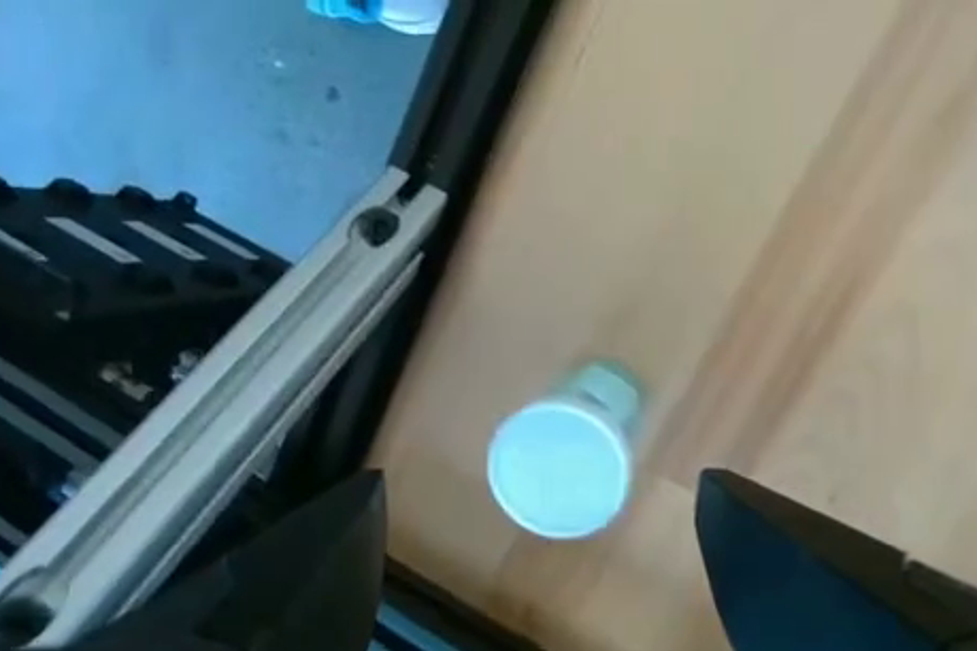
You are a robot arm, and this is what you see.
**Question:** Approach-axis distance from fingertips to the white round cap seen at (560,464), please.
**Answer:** 0.022 metres

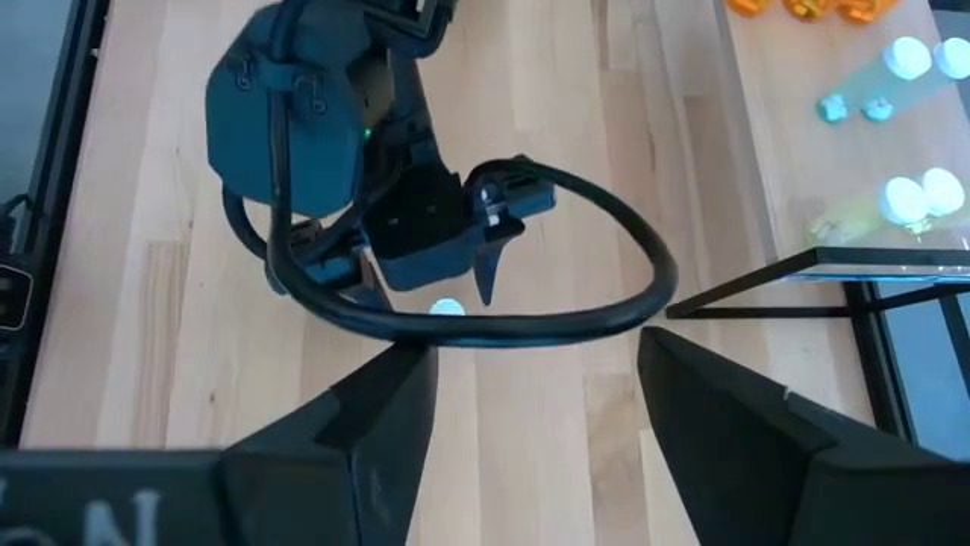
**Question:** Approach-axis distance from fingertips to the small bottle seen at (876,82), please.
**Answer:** 0.257 metres

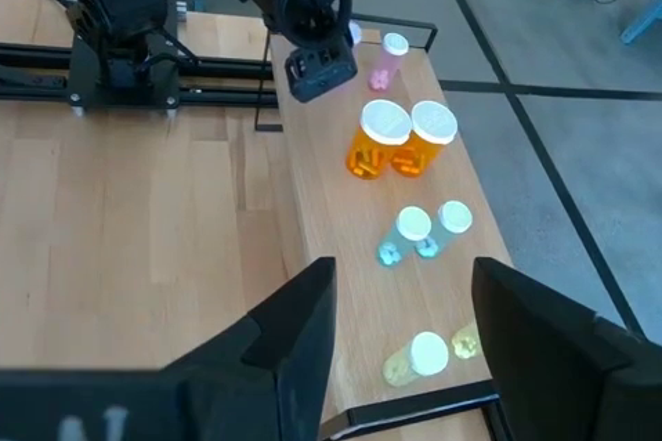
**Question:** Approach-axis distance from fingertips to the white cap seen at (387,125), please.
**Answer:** 0.293 metres

